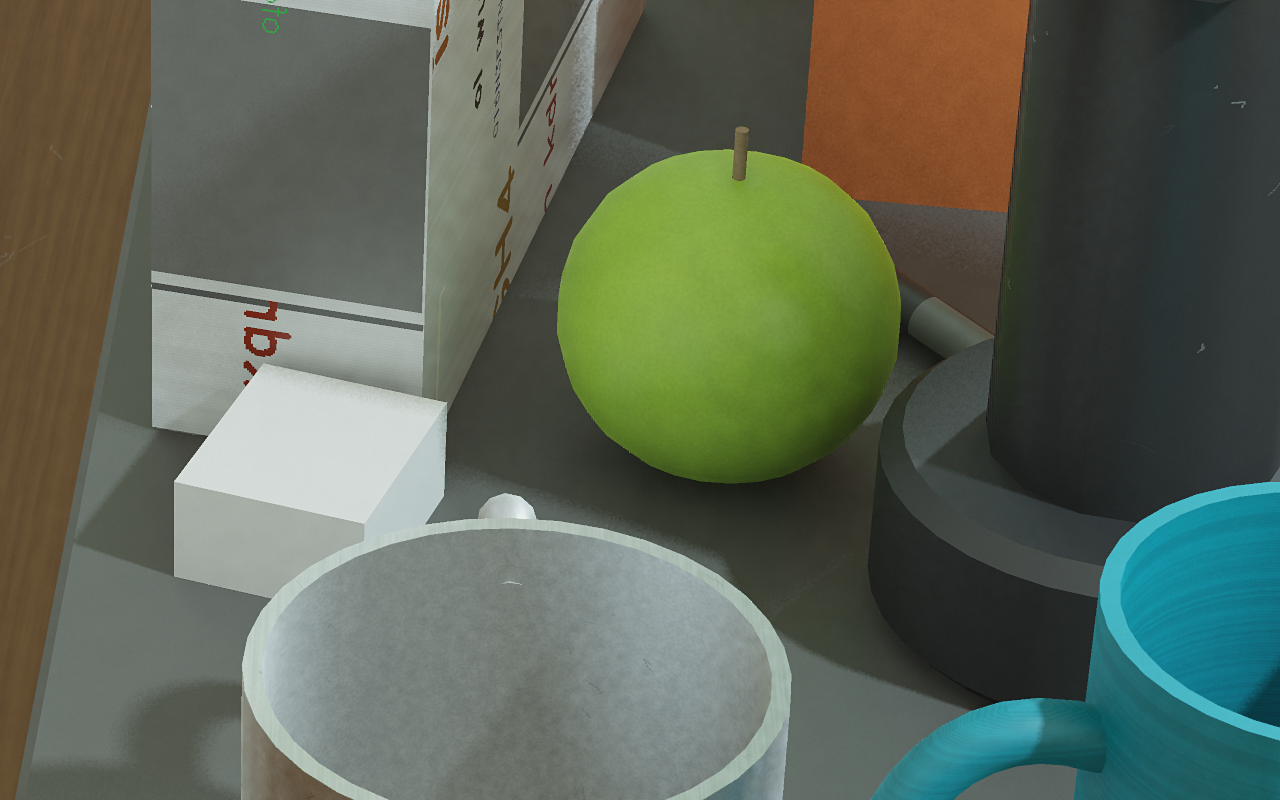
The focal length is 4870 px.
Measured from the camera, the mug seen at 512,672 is 78.9 cm away.
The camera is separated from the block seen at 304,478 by 88.4 cm.
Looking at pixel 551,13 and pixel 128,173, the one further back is pixel 128,173.
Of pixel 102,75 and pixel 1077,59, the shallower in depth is pixel 1077,59.
